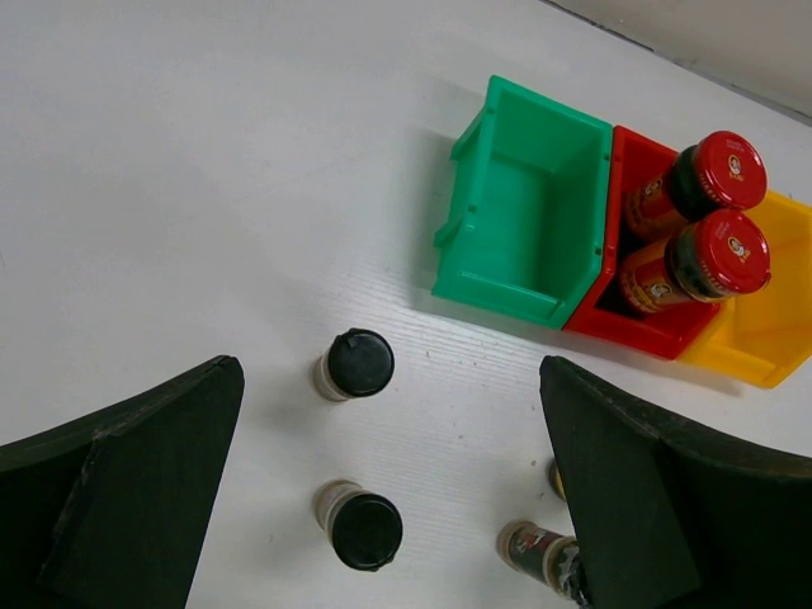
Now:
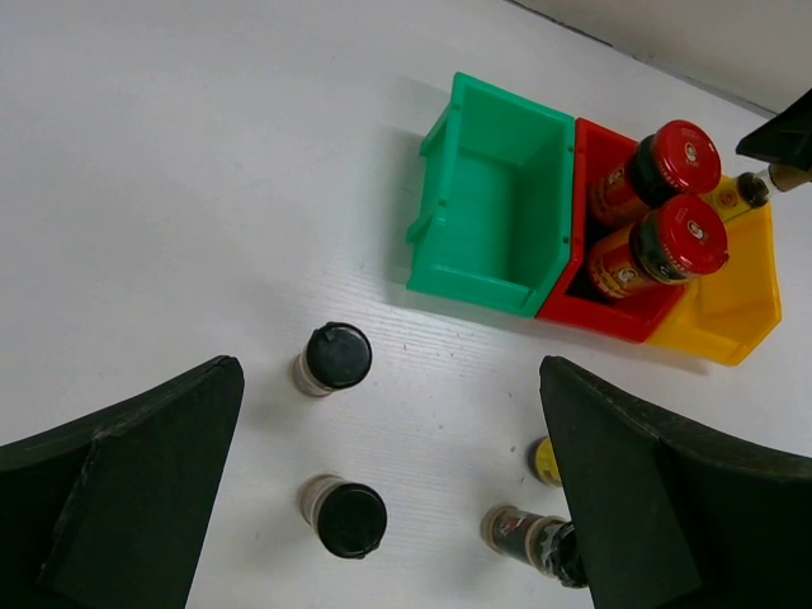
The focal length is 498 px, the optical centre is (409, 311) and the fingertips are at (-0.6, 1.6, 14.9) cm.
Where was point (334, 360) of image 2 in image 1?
[356, 367]
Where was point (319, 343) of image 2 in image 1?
[341, 348]
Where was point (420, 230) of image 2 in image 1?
[448, 235]
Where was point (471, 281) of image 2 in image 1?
[498, 289]
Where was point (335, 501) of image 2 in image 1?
[351, 511]
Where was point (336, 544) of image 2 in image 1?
[350, 556]
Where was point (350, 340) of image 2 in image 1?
[373, 348]
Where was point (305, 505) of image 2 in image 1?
[320, 510]
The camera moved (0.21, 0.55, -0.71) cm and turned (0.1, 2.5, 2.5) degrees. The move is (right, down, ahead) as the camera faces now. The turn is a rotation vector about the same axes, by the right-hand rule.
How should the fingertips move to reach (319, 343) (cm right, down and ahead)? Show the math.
In image 1: (341, 348)
Lens distortion: small
Corrected for the turn = (341, 348) rotated by (-0.1, -2.5, -2.5) degrees = (320, 353)
Disparity in y = 353 - 343 = 10 px
Pixels from centre = 353 - 311 = 42 px
Depth = (focal length * move down - pixels from centre * move ahead) / disparity = (498 * 0.55 - 42 * (-0.71)) / 10 = (273.9 - (-29.82)) / 10 = 303.72 / 10 = 30.4 cm
Right of the camera = (x - centre x) * depth / focal length = (319 - 409) * 30.4 / 498 = -5.5 cm
Down from the camera = (y - centre y) * depth / focal length = (343 - 311) * 30.4 / 498 = 2.0 cm
Offset = (right, down, depth) - fingertips = (-5.5, 2.0, 30.4) - (-0.6, 1.6, 14.9) = (-4.9, 0.4, 15.5) cm
Would the fingertips close on that exact spot? no
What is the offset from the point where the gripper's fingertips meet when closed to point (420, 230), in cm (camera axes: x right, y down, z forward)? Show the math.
In image 1: (448, 235)
Lens distortion: small
Corrected for the turn = (448, 235) rotated by (-0.1, -2.5, -2.5) degrees = (423, 235)
Disparity in y = 235 - 230 = 5 px, too small to triangulate
Depth by eye ~ 40.4 cm
Right of the camera = (x - centre x) * depth / focal length = (420 - 409) * 40.4 / 498 = 0.9 cm
Down from the camera = (y - centre y) * depth / focal length = (230 - 311) * 40.4 / 498 = -6.6 cm
Offset = (right, down, depth) - fingertips = (0.9, -6.6, 40.4) - (-0.6, 1.6, 14.9) = (1.5, -8.2, 25.5) cm
Would the fingertips close on that exact spot? no
